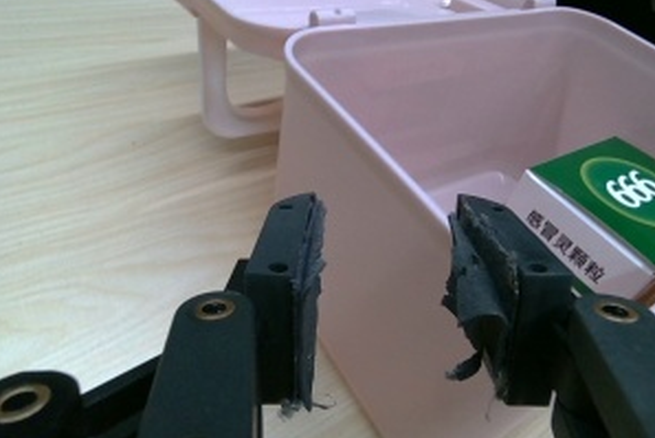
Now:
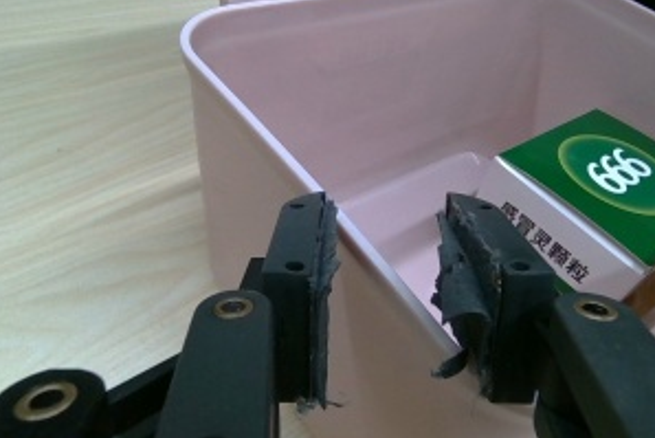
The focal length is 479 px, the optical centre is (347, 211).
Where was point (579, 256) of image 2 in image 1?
[596, 259]
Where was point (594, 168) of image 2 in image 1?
[612, 185]
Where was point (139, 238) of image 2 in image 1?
[205, 223]
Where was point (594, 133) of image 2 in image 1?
[613, 156]
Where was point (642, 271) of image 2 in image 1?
[652, 272]
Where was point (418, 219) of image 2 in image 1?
hidden
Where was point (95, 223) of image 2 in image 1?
[167, 207]
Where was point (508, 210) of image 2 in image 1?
[535, 217]
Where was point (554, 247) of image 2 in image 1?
[575, 251]
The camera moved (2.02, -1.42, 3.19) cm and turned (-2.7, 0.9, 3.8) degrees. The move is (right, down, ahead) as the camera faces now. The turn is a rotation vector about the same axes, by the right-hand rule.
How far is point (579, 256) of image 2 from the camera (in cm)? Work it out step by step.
Same point in image 1: (596, 259)
Lens distortion: small
Corrected for the turn = (596, 259) rotated by (2.7, -0.9, -3.8) degrees = (588, 220)
Parallax in y = 220 - 256 = -36 px
Pixels from centre = 220 - 211 = 9 px
Depth = (focal length × move down - pixels from centre × move ahead) / parallax = (479 × (-1.42) - 9 × 3.19) / (-36) = (-680.18 - 28.71) / (-36) = -708.89 / (-36) = 19.7 cm
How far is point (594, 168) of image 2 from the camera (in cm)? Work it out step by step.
Same point in image 1: (612, 185)
Lens distortion: small
Corrected for the turn = (612, 185) rotated by (2.7, -0.9, -3.8) degrees = (600, 145)
Parallax in y = 145 - 168 = -23 px
Pixels from centre = 145 - 211 = -66 px
Depth = (focal length × move down - pixels from centre × move ahead) / parallax = (479 × (-1.42) - (-66) × 3.19) / (-23) = (-680.18 - (-210.54)) / (-23) = -469.64 / (-23) = 20.4 cm
